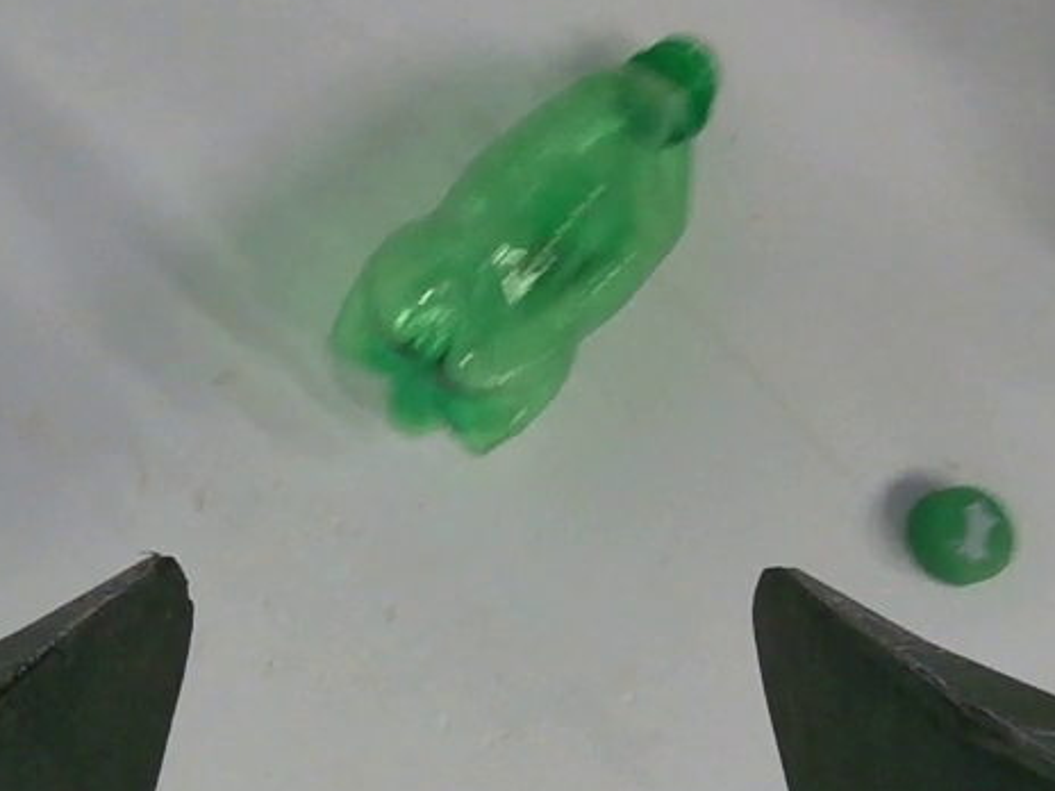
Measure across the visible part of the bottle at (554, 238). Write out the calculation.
Physical size ≈ 5.6 cm
Edges: (476, 160), (622, 306)
Size in pixels = √((622 − 476)² + (306 − 160)²) = 206 px
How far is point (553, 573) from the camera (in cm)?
28.4
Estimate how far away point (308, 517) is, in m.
0.279
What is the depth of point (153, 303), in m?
0.290
